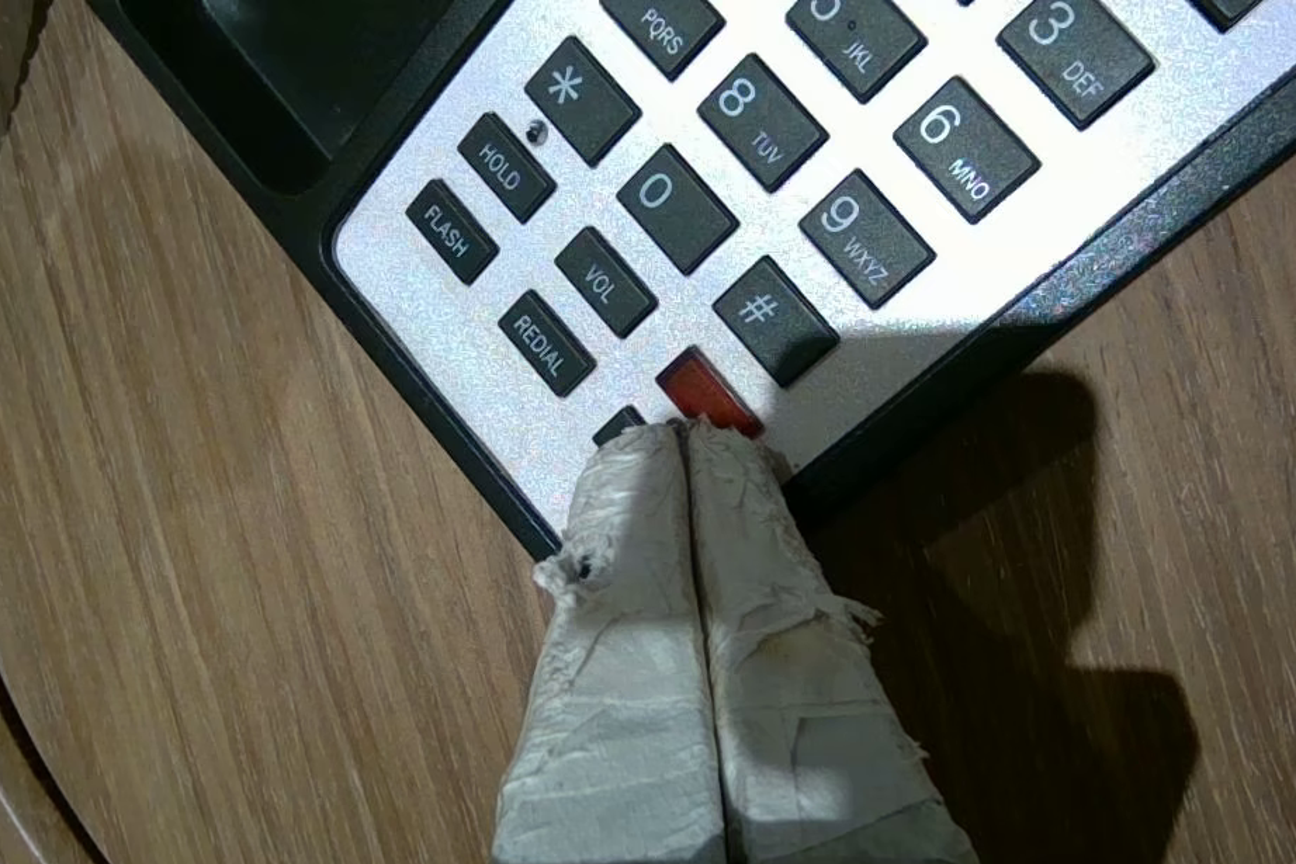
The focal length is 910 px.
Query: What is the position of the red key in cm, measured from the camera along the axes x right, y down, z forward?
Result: (1.5, -1.6, 12.7)
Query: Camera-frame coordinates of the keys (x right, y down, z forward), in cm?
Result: (2.1, -5.1, 11.7)
